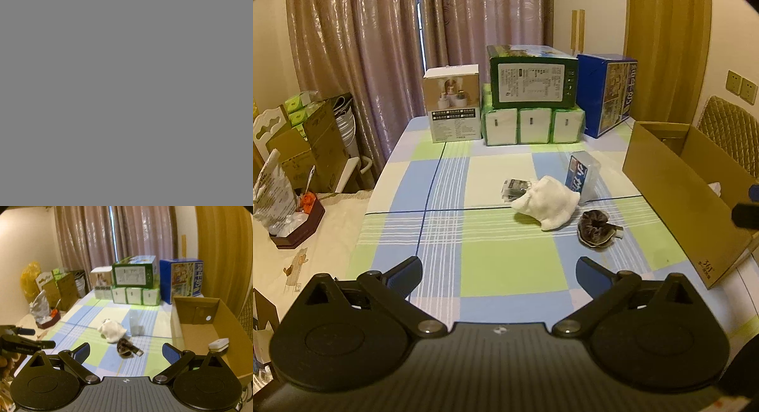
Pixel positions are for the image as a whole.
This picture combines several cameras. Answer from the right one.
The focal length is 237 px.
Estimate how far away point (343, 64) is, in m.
1.10
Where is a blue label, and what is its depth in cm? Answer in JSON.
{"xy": [582, 174], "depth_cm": 39.4}
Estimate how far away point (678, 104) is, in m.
0.77
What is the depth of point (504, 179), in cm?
49.0
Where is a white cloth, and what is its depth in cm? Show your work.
Location: (547, 202)
Edge pixels: (535, 219), (560, 182)
Size in the image = √((560 - 535)² + (219 - 182)²) = 45 px
Actual size ≈ 7.3 cm
Depth = focal length · actual size / size in the image = 237 · 7.3 / 45 = 38.4 cm
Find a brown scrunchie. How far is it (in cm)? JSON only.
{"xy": [596, 227], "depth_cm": 34.7}
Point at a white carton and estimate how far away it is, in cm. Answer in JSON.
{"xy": [455, 101], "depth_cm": 53.5}
